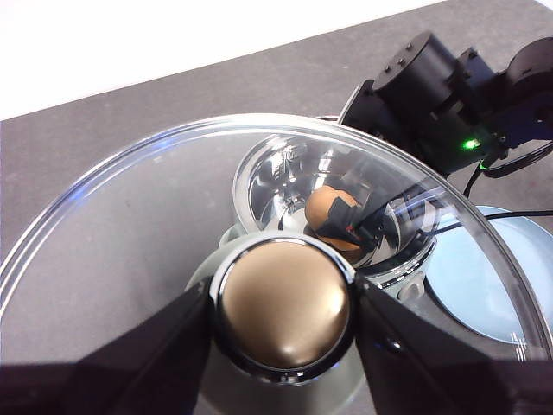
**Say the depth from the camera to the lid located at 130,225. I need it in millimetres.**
548

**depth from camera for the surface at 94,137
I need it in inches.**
27.9

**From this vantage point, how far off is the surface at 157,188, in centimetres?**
52.6

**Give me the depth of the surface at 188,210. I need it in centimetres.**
53.8

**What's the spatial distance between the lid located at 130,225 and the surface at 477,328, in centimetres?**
47.0

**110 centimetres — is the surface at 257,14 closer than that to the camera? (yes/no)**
Yes

